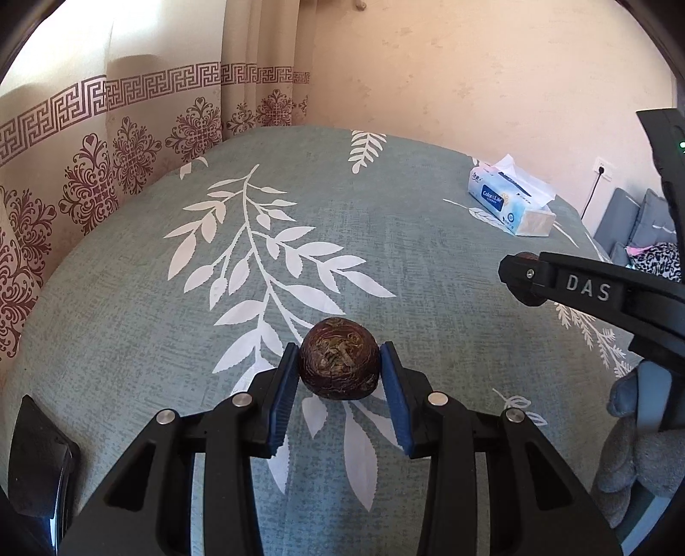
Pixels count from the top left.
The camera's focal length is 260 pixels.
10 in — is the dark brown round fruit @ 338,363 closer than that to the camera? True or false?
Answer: true
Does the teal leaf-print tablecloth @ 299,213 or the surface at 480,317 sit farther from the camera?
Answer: teal leaf-print tablecloth @ 299,213
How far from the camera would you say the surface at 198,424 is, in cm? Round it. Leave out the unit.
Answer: 7
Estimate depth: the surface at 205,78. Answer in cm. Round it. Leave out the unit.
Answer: 32
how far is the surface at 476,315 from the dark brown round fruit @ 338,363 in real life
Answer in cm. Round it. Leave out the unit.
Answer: 14
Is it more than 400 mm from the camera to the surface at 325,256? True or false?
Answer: false
